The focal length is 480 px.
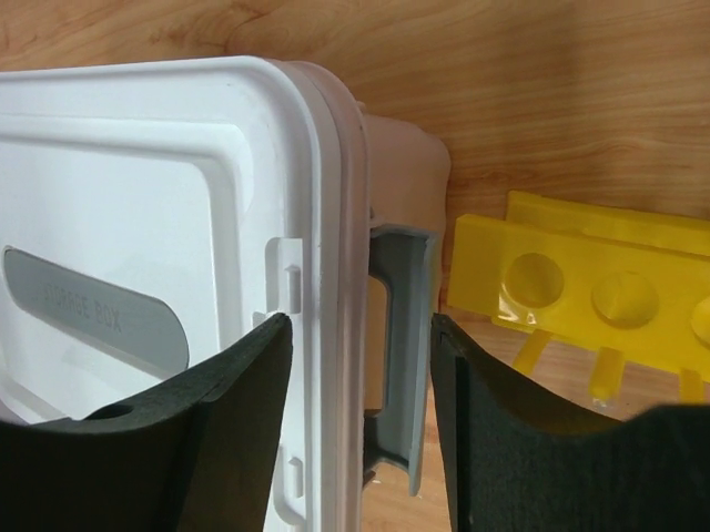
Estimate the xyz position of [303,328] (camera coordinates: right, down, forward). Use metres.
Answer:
(-0.017, 0.021, 0.158)

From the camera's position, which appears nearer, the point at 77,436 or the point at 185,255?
the point at 77,436

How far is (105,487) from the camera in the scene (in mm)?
54

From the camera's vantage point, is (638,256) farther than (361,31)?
No

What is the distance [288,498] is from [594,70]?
24.0cm

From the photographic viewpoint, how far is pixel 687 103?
21.2 centimetres

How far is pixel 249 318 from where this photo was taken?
171mm

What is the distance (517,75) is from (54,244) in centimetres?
25.1

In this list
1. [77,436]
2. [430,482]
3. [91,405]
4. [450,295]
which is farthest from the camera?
[430,482]

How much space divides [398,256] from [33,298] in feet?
0.698

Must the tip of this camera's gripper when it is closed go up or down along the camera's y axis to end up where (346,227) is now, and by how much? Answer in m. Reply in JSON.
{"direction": "up", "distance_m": 0.031}

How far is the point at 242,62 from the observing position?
0.152m

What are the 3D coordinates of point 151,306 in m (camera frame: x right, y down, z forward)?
(-0.084, 0.017, 0.202)

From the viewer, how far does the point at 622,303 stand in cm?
16.6

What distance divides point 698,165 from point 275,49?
0.881ft

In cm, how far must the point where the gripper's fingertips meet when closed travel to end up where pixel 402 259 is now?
4.1

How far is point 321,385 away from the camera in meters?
0.163

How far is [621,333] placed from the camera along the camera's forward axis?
0.167m

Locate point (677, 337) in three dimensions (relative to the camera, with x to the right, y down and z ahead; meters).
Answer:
(0.111, 0.025, 0.158)

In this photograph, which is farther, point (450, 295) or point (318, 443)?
point (450, 295)

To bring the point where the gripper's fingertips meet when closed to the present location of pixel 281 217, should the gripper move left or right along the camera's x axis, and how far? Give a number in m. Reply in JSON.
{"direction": "left", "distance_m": 0.024}

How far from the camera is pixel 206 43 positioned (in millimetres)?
369

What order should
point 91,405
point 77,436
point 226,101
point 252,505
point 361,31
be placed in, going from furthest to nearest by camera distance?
point 361,31
point 91,405
point 226,101
point 252,505
point 77,436

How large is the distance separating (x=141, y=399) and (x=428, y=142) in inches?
8.17

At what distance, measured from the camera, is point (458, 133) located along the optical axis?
0.276 metres

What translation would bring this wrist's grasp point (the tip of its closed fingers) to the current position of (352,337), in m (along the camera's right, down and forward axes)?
(-0.003, 0.006, 0.018)

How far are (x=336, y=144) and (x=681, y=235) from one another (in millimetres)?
171
